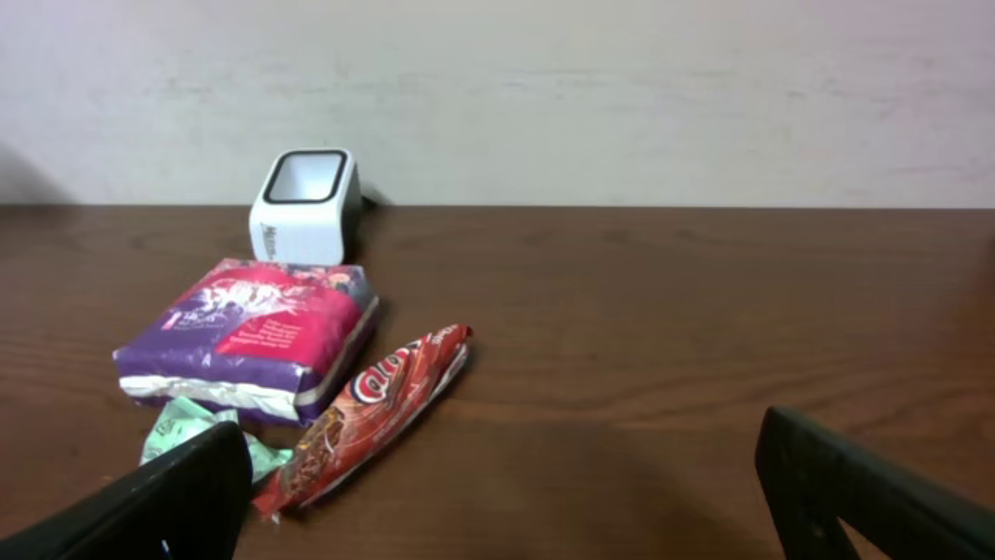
Which would be closer to the fingertips, the white scanner @ <307, 204> or the red wrapper @ <375, 411>? red wrapper
Could you tell me how far to the left or right the green packet @ <179, 420> is from the fingers (m)? Leave out the unit. Use signs: + is left. 0.177
Robot, is the purple-pink pack @ <251, 333> under 0.1 m from your finger tips? True or false? False
Is the gripper going to be short of the green packet @ <179, 420> even after moving 0.094 m in the direction it points? True or false? True
